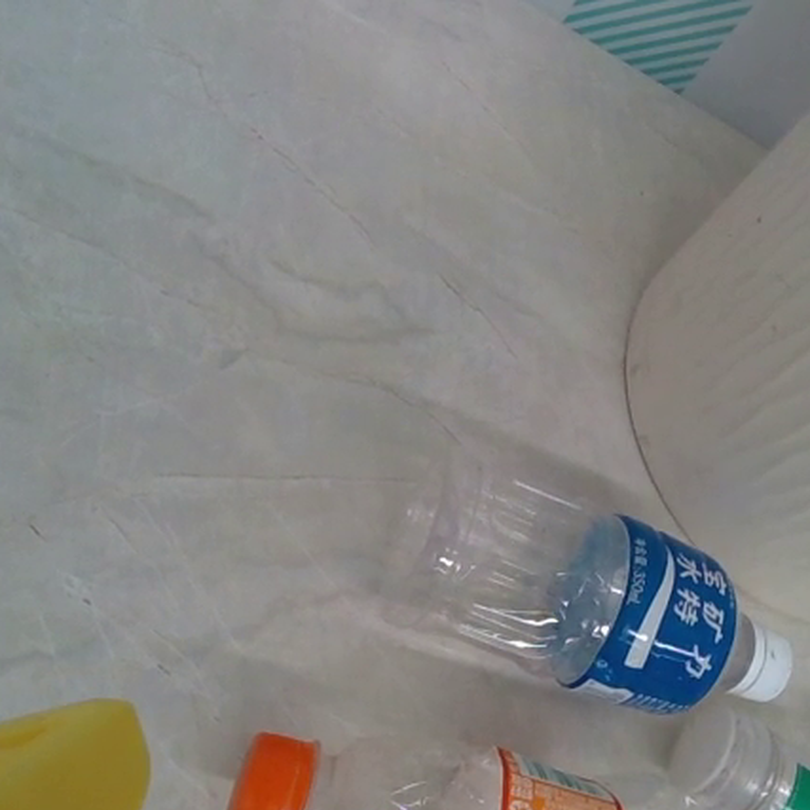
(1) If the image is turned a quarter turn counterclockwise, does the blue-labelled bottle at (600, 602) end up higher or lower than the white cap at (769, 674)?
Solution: lower
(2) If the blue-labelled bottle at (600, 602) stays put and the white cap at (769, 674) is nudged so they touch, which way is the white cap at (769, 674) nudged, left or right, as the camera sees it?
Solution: left
